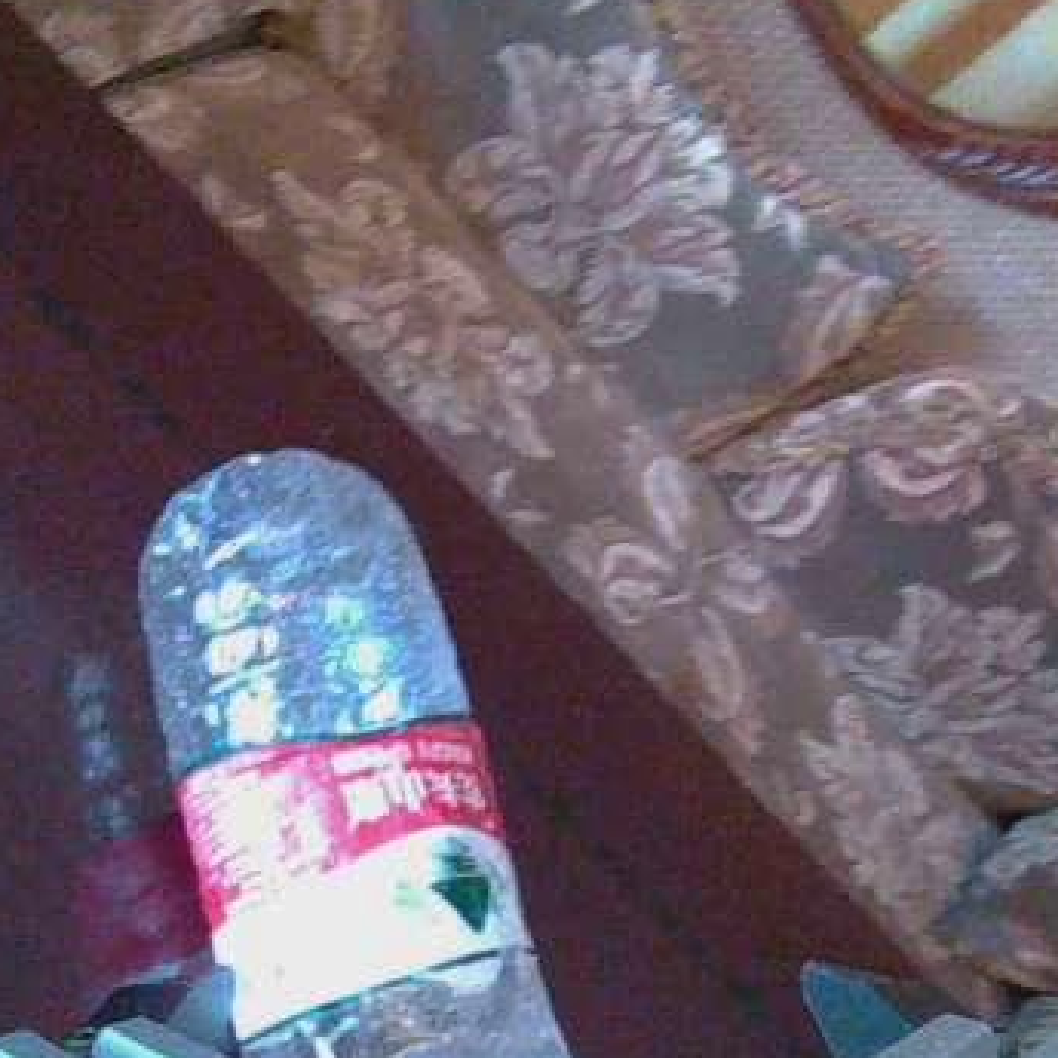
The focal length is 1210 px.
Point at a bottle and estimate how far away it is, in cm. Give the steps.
Location: (323, 746)
Opposite edges: (189, 834), (484, 750)
Apparent size = √((484 − 189)² + (834 − 750)²) = 307 px
Real size ≈ 6.2 cm
Distance from the camera = focal length × real size ÷ apparent size = 1210 × 6.2 ÷ 307 = 24.4 cm
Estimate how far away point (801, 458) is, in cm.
125.9
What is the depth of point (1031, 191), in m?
1.300
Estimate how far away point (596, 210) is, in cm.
117.5
